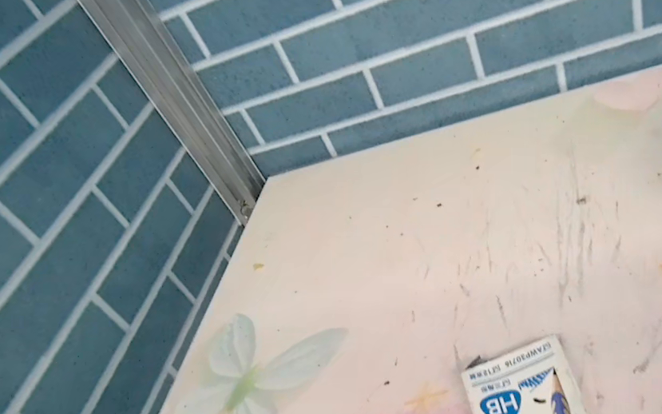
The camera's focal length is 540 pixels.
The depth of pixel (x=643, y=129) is 32.3 cm.
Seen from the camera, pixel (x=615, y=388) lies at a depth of 20.9 cm.
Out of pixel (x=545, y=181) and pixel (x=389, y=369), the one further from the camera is pixel (x=545, y=181).
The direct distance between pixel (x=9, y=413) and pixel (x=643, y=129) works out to 41.3 cm.
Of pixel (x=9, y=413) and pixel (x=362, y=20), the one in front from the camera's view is pixel (x=9, y=413).
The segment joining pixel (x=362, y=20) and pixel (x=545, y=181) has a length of 19.9 cm.
